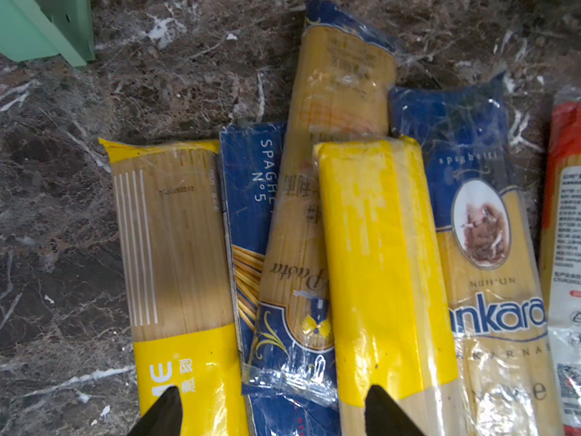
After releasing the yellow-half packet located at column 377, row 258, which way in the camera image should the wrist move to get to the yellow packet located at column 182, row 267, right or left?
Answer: Left.
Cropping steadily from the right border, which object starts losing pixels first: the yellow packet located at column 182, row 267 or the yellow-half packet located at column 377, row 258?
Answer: The yellow-half packet.
